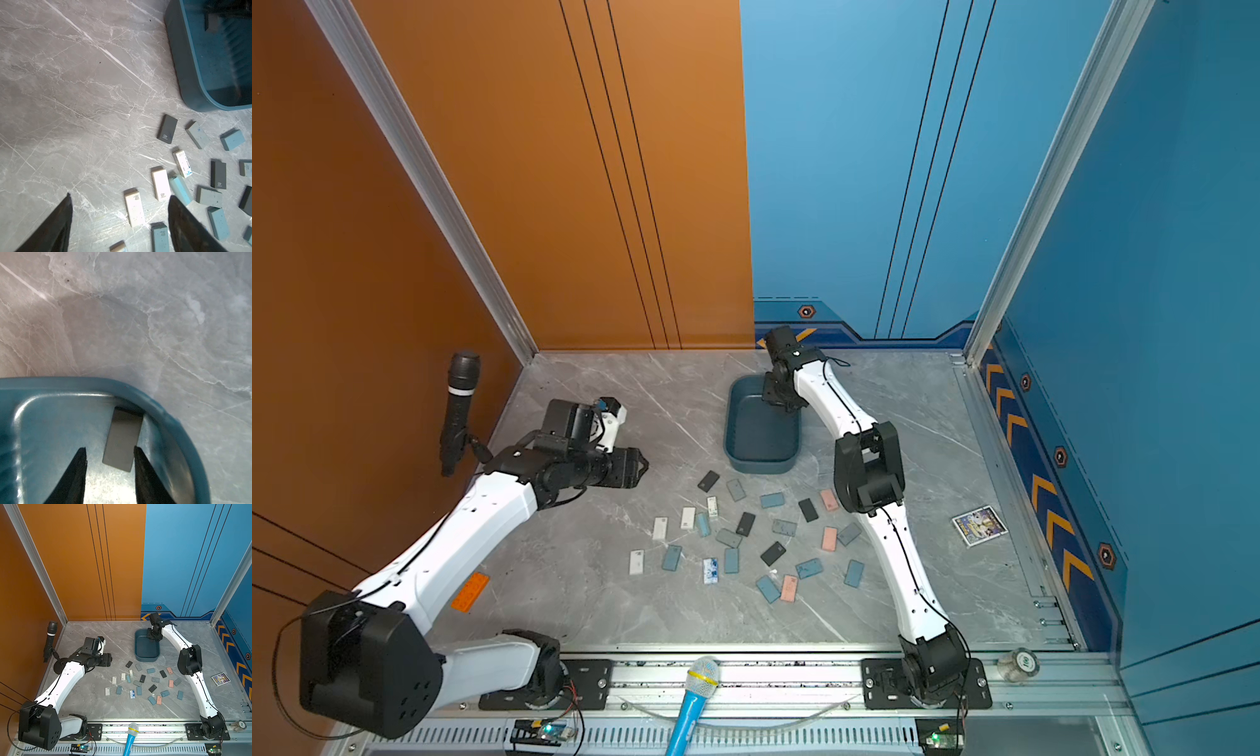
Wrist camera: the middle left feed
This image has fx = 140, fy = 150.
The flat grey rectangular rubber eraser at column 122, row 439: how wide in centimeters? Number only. 2.4
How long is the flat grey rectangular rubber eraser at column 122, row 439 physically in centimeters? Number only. 4.5
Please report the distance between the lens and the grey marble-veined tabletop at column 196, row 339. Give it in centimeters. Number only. 11.5
